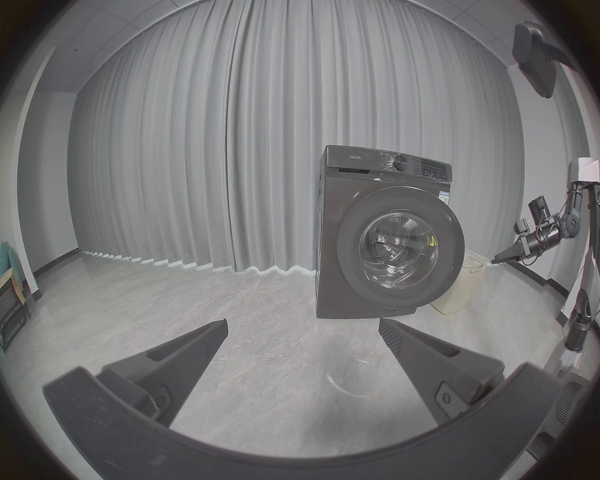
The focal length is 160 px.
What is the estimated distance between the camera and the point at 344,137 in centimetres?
96.3

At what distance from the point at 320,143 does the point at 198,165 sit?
36.08 inches

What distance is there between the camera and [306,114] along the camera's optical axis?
3.025 feet

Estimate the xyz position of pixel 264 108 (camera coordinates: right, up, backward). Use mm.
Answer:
(-238, 915, -928)

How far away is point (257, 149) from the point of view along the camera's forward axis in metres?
1.006

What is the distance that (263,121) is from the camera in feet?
3.150

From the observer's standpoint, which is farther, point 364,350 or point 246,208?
point 246,208

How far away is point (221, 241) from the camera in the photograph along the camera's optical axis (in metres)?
1.251

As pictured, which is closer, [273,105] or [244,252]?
[273,105]

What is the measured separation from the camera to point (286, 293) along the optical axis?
105.4 cm

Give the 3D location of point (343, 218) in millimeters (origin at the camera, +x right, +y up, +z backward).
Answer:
(181, 84, -637)

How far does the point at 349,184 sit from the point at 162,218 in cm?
153.0

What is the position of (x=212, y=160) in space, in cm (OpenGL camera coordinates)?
(-63.1, 57.9, -103.4)

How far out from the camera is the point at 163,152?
3.295 ft

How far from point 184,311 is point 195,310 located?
0.071 metres

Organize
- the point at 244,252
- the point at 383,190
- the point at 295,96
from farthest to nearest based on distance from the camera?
the point at 244,252 → the point at 295,96 → the point at 383,190

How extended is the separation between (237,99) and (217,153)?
431mm

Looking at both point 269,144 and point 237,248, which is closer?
point 269,144

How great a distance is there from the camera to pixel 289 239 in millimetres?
1247

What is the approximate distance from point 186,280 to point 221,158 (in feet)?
3.234

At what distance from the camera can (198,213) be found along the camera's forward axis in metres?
1.179

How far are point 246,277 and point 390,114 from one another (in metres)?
1.636

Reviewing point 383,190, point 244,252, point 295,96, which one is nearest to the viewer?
point 383,190
